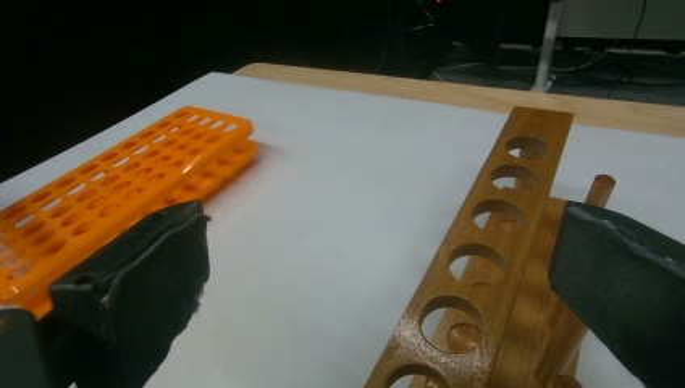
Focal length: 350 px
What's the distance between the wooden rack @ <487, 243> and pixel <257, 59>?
~161.7cm.

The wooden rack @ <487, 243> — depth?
~15.1cm.

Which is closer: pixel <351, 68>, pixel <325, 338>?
Pixel <325, 338>.

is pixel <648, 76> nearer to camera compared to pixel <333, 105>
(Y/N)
N.

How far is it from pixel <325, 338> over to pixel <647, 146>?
~31.8cm.

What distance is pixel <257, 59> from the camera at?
~157.6cm.

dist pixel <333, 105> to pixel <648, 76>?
~175.9cm.

